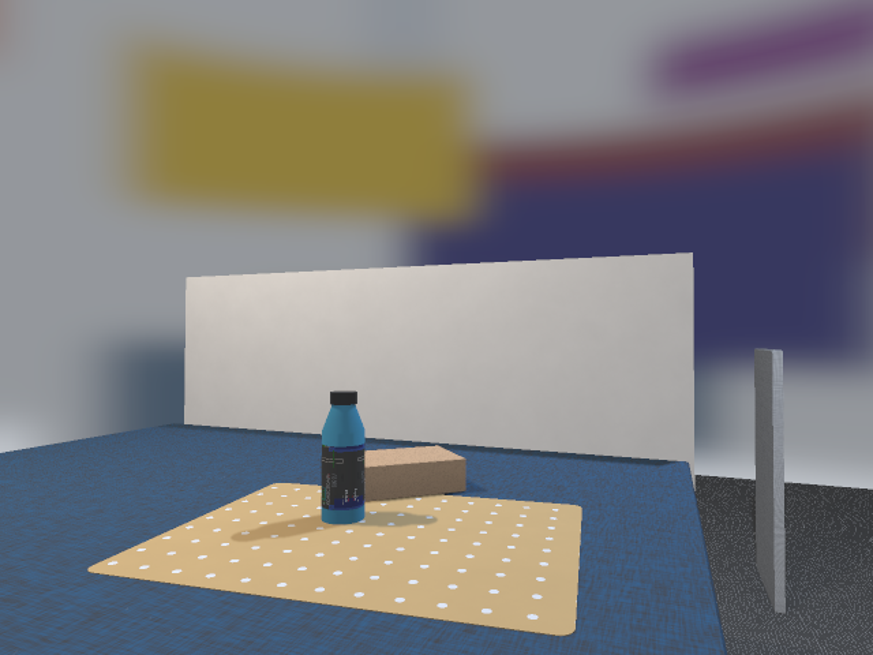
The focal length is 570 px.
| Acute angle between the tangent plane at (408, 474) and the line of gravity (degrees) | 0 |
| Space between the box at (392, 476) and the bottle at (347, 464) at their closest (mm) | 41 |
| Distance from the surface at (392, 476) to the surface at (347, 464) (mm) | 111 |
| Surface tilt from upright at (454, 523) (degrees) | 90 |
